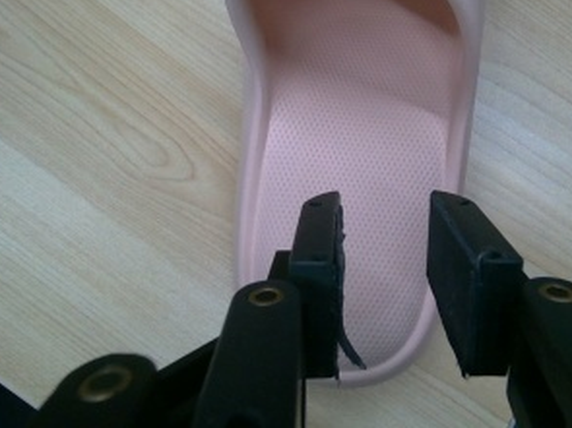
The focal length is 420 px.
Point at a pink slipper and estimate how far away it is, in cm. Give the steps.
Position in the image: (361, 31)
Opposite edges: (241, 174), (462, 174)
Size in pixels = 462 - 241 = 221 px
True size: about 8.5 cm
Distance from the camera = focal length * true size / size in pixels = 420 * 8.5 / 221 = 16.2 cm
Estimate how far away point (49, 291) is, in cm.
18.3
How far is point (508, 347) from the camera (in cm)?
7.4
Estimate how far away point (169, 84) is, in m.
0.194
